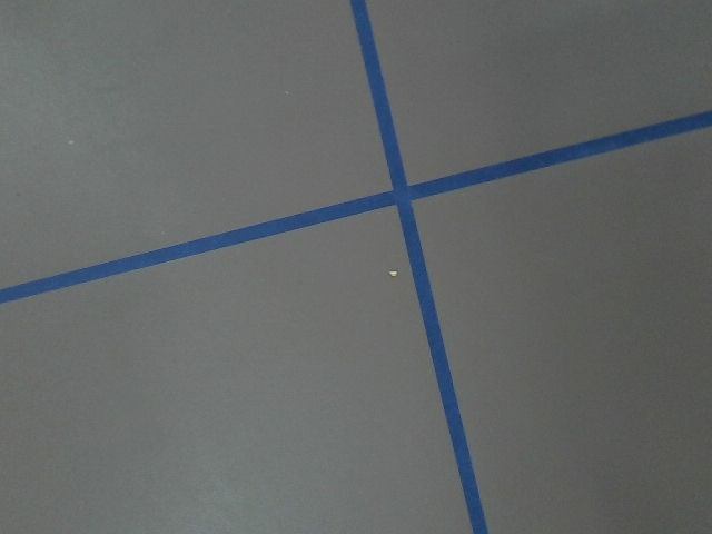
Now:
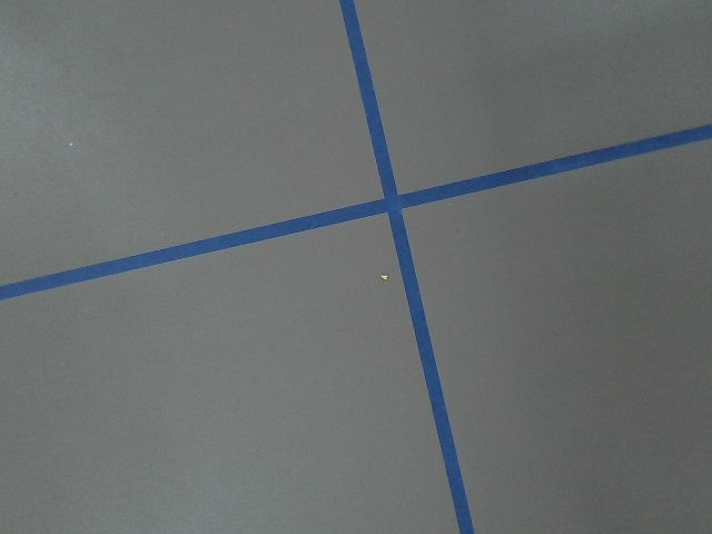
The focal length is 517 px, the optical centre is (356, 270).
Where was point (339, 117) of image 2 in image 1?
[344, 106]
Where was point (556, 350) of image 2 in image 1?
[578, 350]
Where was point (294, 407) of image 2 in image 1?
[301, 409]
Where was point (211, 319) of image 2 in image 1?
[216, 319]
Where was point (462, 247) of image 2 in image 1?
[475, 241]
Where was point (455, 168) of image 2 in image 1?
[467, 157]
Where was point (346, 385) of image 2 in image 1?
[355, 386]
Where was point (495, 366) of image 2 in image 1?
[512, 366]
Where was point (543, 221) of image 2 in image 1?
[563, 212]
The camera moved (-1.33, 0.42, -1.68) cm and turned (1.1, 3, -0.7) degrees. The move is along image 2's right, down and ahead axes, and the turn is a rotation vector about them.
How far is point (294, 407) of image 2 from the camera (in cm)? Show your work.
In image 1: (301, 409)
Lens distortion: small
Corrected for the turn = (301, 409) rotated by (-1.1, -3, 0.7) degrees = (271, 420)
Parallax in x = 271 - 294 = -23 px
Pixels from centre = 271 - 356 = -85 px
Depth = (focal length × move right - pixels from centre × move ahead) / parallax = (517 × (-1.33) - (-85) × (-1.68)) / (-23) = (-687.61 - 142.8) / (-23) = -830.41 / (-23) = 36.1 cm
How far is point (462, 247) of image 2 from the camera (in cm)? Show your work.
In image 1: (475, 241)
Lens distortion: small
Corrected for the turn = (475, 241) rotated by (-1.1, -3, 0.7) degrees = (447, 252)
Parallax in x = 447 - 462 = -15 px
Pixels from centre = 447 - 356 = 91 px
Depth = (focal length × move right - pixels from centre × move ahead) / parallax = (517 × (-1.33) - 91 × (-1.68)) / (-15) = (-687.61 - (-152.88)) / (-15) = -534.73 / (-15) = 35.6 cm
